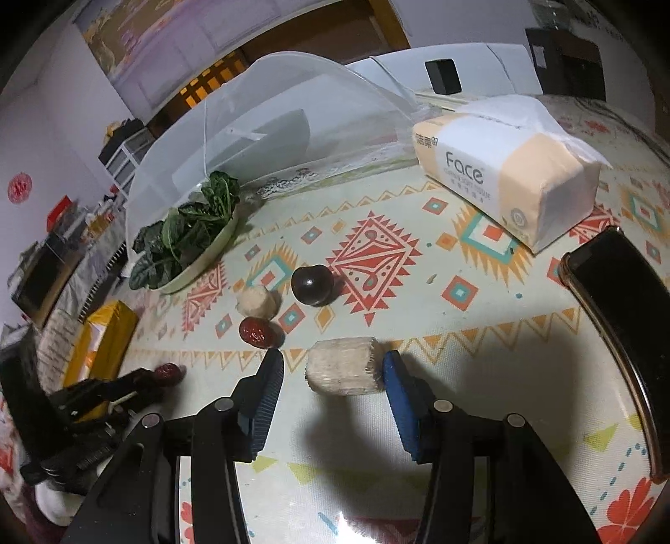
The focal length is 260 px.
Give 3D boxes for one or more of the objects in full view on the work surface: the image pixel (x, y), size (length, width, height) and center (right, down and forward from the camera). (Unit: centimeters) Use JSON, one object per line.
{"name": "beige cylindrical root piece", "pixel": [351, 366], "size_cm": [3.5, 2.4, 2.5], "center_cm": [0.8, 4.9, 12.1]}
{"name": "dark round fruit", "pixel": [313, 285], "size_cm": [2.7, 1.9, 2.4], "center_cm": [-1.3, 1.1, 17.0]}

